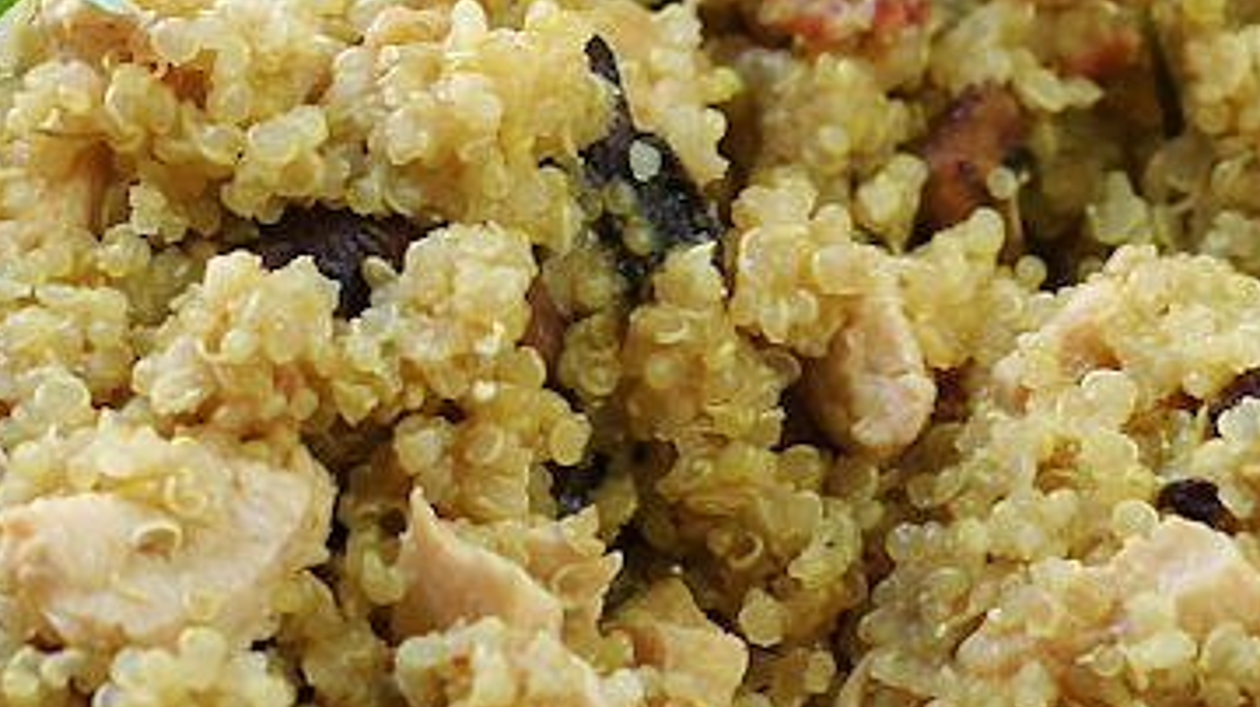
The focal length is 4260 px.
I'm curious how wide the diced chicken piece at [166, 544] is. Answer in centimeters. That'd be about 1.2 cm.
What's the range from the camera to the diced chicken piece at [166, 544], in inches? Approximately 9.8 in.
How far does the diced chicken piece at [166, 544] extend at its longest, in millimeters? Around 20 mm long.
